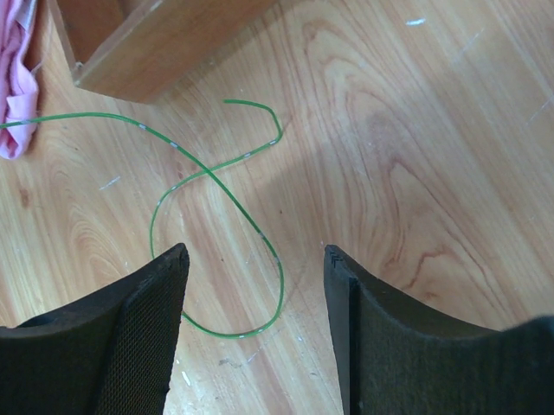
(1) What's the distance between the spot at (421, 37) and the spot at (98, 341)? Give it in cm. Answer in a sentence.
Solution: The segment joining the spot at (421, 37) and the spot at (98, 341) has a length of 15.5 cm.
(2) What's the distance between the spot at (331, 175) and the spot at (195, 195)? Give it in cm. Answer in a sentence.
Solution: The segment joining the spot at (331, 175) and the spot at (195, 195) has a length of 8.1 cm.
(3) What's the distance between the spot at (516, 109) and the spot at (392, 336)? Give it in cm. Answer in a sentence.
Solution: The segment joining the spot at (516, 109) and the spot at (392, 336) has a length of 11.3 cm.
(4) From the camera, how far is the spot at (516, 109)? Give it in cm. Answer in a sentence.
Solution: Seen from the camera, the spot at (516, 109) lies at a depth of 13.6 cm.
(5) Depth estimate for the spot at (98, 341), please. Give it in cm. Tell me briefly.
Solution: The depth of the spot at (98, 341) is 7.0 cm.
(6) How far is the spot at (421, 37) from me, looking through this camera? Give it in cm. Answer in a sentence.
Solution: The spot at (421, 37) has a depth from the camera of 15.1 cm.
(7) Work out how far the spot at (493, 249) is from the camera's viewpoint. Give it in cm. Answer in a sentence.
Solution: The range from the camera to the spot at (493, 249) is 14.2 cm.
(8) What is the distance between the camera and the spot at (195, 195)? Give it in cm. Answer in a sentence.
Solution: The range from the camera to the spot at (195, 195) is 21.0 cm.
